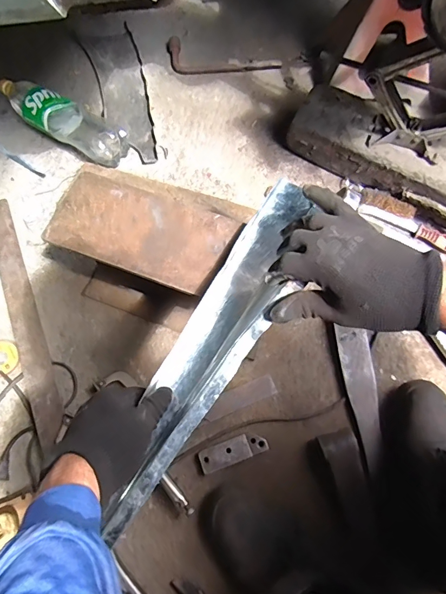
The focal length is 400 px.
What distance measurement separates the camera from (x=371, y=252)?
36.2 cm

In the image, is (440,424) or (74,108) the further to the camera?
(74,108)

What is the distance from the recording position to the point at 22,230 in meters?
0.85

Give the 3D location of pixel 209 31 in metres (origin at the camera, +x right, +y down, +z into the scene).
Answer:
(-0.036, -0.694, 1.054)

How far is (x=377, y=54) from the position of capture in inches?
41.12

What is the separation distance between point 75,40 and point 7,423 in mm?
937

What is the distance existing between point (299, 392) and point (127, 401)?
39.3cm

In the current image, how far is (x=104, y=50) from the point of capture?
1030 mm

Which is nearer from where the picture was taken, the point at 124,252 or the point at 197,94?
the point at 124,252

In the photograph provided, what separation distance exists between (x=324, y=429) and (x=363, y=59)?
788mm

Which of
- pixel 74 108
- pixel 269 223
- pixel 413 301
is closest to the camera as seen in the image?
pixel 413 301

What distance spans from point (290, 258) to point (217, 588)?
0.55m

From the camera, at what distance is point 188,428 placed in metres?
0.43

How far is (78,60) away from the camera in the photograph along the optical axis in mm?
1008

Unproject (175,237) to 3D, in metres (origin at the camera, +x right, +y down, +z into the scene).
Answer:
(-0.066, -0.082, 0.557)

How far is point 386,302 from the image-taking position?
347 mm

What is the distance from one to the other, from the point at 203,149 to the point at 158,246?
0.46 meters

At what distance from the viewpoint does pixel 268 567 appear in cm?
55.2

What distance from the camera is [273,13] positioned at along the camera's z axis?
109.6cm

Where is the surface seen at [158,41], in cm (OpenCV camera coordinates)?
(-16.6, -65.8, 103.8)

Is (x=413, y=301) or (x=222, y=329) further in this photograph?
(x=222, y=329)

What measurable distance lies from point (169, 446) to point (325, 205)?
0.30 metres

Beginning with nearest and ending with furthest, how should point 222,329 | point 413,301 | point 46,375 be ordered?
point 413,301 < point 222,329 < point 46,375
